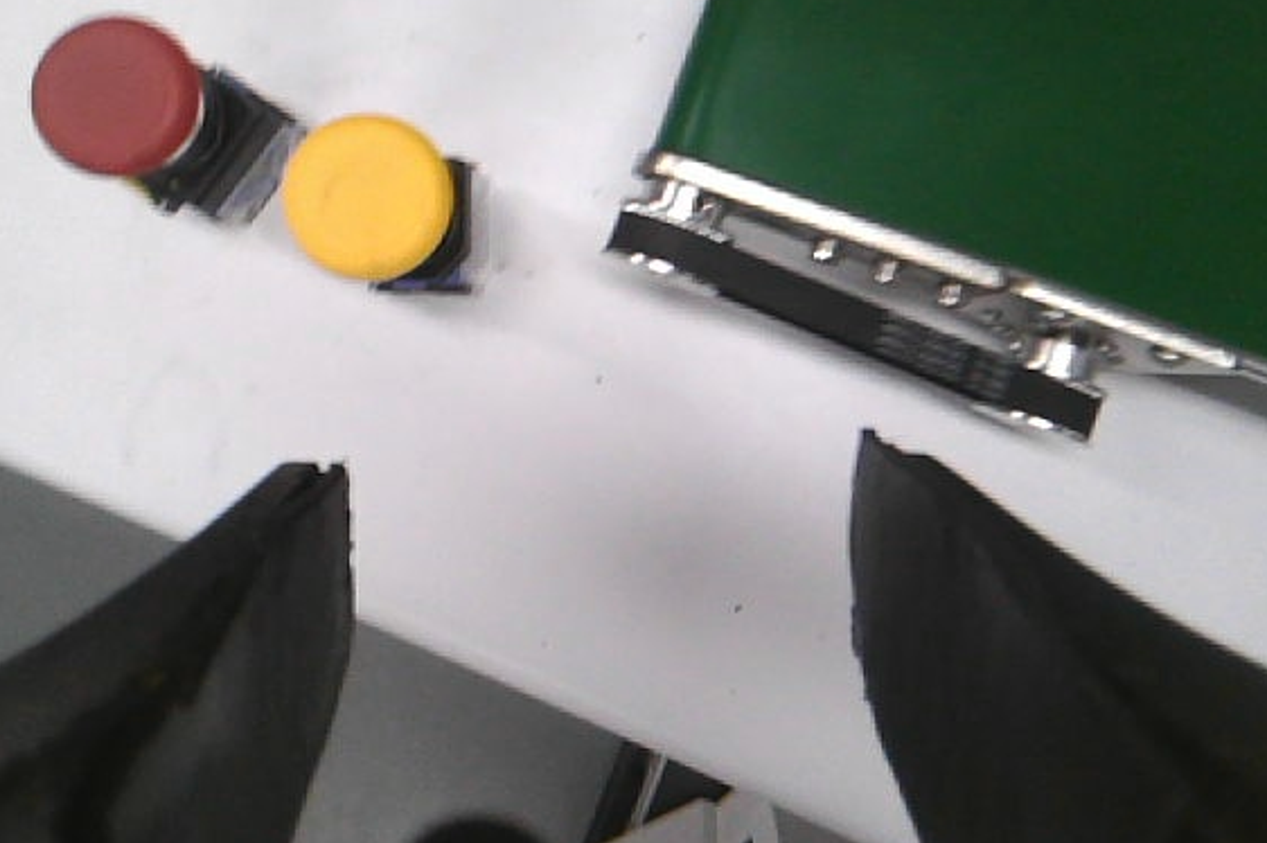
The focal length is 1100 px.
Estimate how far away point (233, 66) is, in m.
0.327
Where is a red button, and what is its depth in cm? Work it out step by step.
Location: (116, 86)
Opposite edges: (32, 95), (199, 95)
Apparent span = 199 - 32 = 167 px
Real span ≈ 3.8 cm
Depth = focal length · real span / apparent span = 1100 · 3.8 / 167 = 25.0 cm
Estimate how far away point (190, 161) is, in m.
0.269
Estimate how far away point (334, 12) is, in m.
0.327
